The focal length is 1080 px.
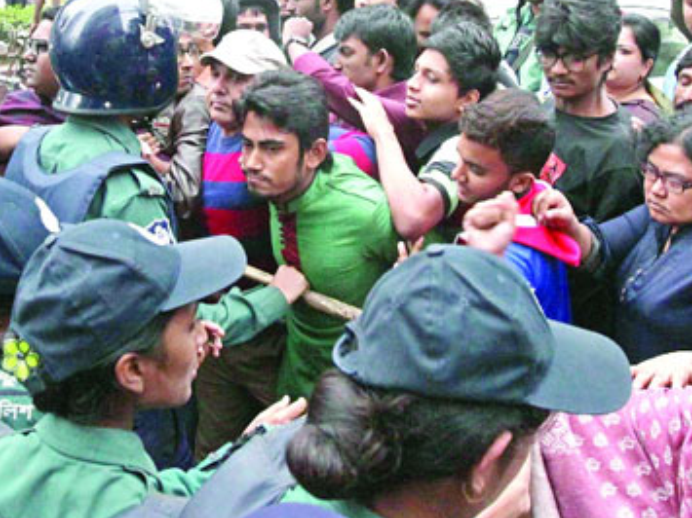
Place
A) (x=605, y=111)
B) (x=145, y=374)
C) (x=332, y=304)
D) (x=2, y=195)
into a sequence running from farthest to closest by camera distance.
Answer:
(x=605, y=111), (x=332, y=304), (x=2, y=195), (x=145, y=374)

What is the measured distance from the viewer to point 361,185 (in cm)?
335

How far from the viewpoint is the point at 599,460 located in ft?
7.46

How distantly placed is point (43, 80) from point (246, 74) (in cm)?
137

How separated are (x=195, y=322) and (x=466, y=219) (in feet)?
2.94

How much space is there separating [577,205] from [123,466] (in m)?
2.16

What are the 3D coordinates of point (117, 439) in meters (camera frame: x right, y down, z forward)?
(-0.40, 0.31, 1.88)

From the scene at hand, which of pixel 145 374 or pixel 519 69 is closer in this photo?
pixel 145 374

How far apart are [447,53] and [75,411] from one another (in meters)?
2.28

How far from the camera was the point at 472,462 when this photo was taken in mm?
1536

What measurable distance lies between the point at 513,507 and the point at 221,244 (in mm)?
769

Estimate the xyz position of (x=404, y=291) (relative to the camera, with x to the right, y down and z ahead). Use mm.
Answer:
(82, 45, 1520)

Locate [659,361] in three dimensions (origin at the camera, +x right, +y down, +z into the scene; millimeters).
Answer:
(747, 244, 2565)

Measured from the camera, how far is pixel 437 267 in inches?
59.5

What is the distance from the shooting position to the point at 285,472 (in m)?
1.68

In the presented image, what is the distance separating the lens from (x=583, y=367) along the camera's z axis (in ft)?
5.43

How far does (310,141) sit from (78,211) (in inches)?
29.0

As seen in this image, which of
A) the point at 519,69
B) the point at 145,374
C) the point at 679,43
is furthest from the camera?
the point at 679,43

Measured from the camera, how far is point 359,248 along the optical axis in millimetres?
3272

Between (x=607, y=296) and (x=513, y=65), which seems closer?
(x=607, y=296)

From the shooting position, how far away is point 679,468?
87.8 inches

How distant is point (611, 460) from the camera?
2.27 m

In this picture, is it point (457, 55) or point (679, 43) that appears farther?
point (679, 43)
